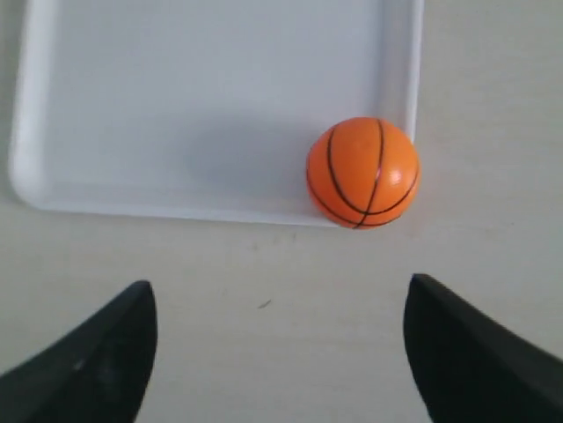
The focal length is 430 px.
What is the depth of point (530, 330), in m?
0.247
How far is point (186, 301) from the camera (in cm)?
28.0
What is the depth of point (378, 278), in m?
0.261
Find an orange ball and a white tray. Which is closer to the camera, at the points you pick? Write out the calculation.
Orange ball: pixel (361, 174), depth ≈ 20.8 cm
White tray: pixel (177, 106), depth ≈ 28.9 cm
Compare the depths: 20.8 < 28.9
Closer to the camera: orange ball
